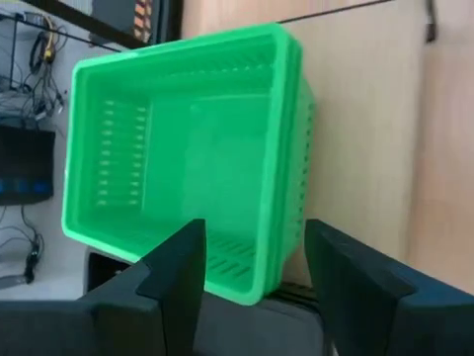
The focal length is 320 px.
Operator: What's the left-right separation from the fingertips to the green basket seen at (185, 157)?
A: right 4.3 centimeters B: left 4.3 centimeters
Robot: B: left 4.3 centimeters
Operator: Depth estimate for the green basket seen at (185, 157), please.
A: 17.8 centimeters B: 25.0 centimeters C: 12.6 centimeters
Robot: B: 25.0 centimeters
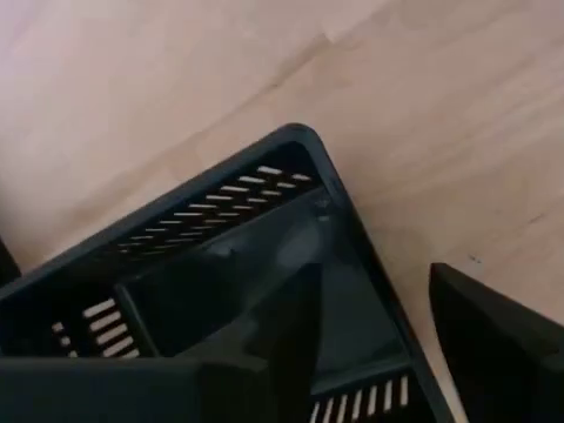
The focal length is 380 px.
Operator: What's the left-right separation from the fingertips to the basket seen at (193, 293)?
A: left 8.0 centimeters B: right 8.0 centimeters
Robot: A: left 8.0 centimeters
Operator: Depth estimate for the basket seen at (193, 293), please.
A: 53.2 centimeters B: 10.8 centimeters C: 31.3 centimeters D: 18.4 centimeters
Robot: D: 18.4 centimeters
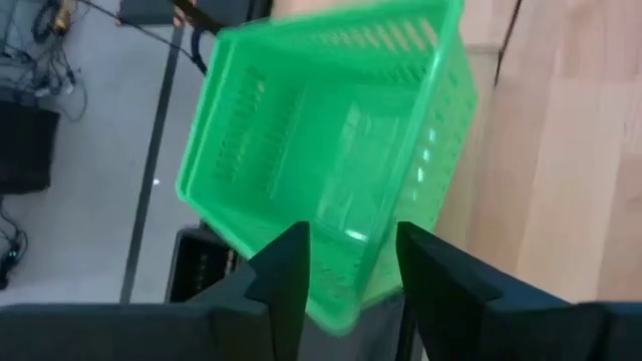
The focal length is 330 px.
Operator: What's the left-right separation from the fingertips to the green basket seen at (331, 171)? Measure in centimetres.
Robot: left 0.5 centimeters
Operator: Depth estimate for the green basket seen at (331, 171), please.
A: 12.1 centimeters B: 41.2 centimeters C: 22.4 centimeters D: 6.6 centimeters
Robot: C: 22.4 centimeters
